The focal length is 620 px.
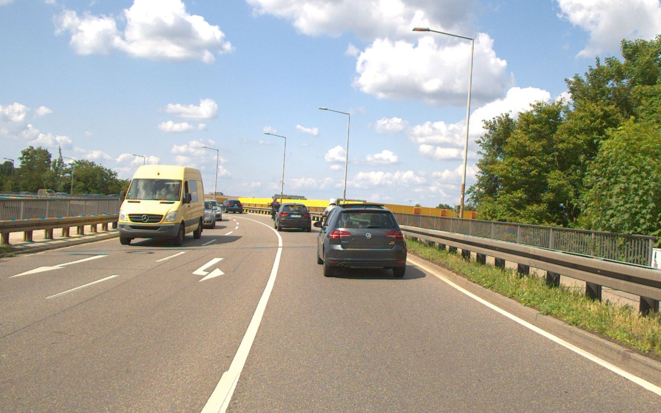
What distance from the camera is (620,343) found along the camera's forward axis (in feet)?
20.8

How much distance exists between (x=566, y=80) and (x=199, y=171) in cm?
1495

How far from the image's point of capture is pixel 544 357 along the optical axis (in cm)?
629

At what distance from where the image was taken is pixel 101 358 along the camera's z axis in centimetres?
606

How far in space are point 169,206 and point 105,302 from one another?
1143cm

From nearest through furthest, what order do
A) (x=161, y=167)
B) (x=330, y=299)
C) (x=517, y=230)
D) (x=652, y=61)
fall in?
(x=330, y=299)
(x=517, y=230)
(x=161, y=167)
(x=652, y=61)

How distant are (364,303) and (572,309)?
3.10 metres

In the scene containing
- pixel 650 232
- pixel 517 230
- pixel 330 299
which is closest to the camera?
pixel 330 299

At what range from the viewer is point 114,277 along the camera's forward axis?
12.3 metres

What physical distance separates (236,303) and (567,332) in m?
4.75

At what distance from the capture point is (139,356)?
6215mm

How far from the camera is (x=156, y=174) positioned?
21.7m

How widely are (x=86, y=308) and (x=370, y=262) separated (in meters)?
5.23

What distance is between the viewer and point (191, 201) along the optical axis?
21399 mm

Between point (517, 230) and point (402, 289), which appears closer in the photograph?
point (402, 289)

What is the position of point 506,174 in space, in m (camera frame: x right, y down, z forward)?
(6.85, -1.17, 24.01)

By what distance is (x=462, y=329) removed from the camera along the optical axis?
7.59m

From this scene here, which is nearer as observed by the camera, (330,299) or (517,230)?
(330,299)

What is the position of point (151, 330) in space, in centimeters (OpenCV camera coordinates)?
(-211, 140, 741)

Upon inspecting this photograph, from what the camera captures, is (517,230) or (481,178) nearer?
(517,230)

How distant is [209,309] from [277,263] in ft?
21.6

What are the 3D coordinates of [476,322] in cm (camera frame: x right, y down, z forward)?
(193, 146, 816)

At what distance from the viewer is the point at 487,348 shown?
21.6ft
